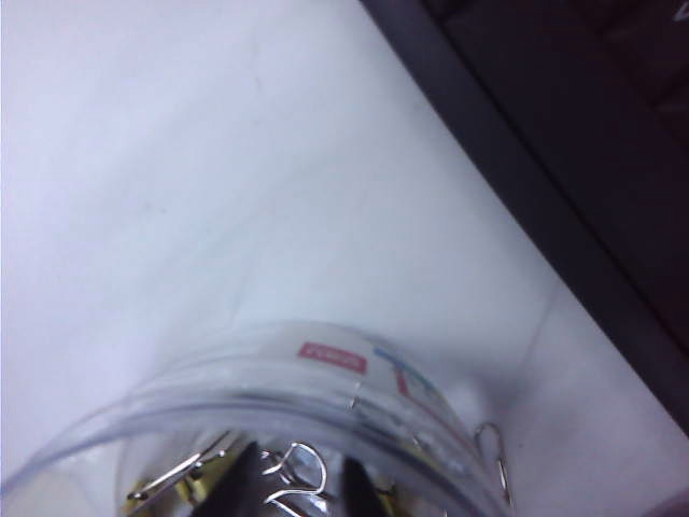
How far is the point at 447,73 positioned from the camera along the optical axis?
112mm

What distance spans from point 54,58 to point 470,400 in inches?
5.57

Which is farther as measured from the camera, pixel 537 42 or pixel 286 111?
pixel 286 111

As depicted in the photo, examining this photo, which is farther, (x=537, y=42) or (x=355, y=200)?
(x=355, y=200)

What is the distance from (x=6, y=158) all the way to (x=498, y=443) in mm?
150

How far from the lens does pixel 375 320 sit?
12.9 centimetres

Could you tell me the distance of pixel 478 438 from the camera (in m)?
0.129

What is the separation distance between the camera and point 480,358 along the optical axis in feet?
0.420

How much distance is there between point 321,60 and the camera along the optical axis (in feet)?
0.414

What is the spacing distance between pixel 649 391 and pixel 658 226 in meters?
0.047

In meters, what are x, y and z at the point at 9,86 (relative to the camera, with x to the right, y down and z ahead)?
(-0.091, -0.045, 0.130)

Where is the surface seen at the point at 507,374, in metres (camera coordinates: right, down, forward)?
(0.041, 0.031, 0.128)

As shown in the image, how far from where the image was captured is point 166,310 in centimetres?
13.1

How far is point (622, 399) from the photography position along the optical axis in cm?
12.7

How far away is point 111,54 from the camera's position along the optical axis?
0.128 metres

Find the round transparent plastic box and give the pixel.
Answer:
(324, 377)
